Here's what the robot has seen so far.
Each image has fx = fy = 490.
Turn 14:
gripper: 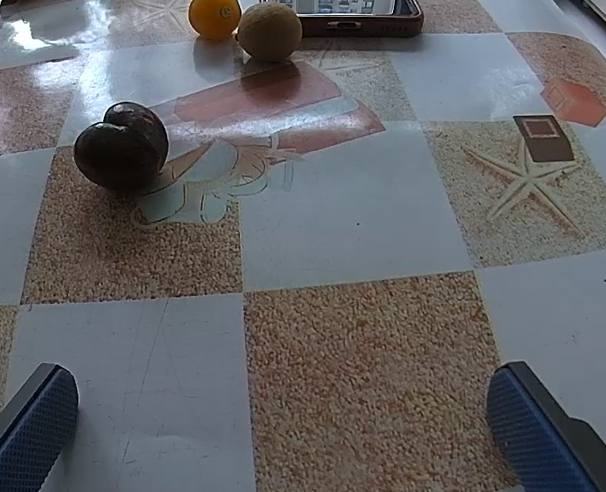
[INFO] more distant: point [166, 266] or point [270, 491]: point [166, 266]
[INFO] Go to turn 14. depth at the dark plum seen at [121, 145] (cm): 13.4
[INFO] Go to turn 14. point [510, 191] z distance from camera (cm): 15.4
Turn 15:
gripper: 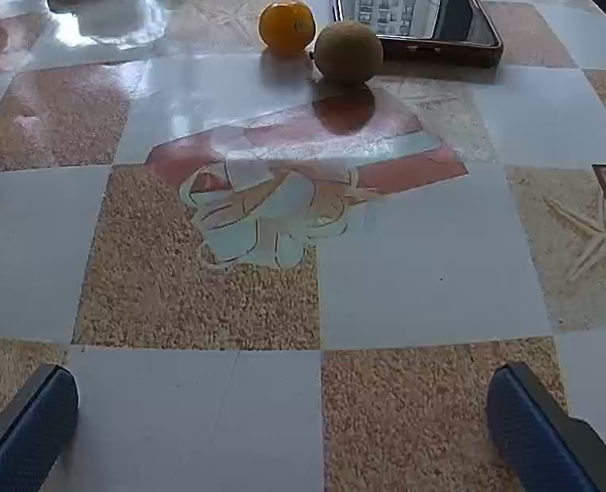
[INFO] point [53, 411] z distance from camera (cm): 9.5
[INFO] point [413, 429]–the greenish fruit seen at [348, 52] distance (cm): 12.7
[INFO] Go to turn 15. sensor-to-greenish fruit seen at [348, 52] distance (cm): 16.5
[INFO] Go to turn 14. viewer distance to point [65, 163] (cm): 15.5
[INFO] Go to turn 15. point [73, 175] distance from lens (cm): 15.2
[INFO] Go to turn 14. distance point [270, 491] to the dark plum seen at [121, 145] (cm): 10.2
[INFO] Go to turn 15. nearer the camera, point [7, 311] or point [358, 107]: point [7, 311]
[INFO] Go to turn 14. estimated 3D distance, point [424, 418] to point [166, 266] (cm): 8.1
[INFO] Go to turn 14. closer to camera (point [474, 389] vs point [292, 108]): point [474, 389]
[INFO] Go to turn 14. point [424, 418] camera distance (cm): 11.2
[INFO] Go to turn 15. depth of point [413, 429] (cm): 11.0
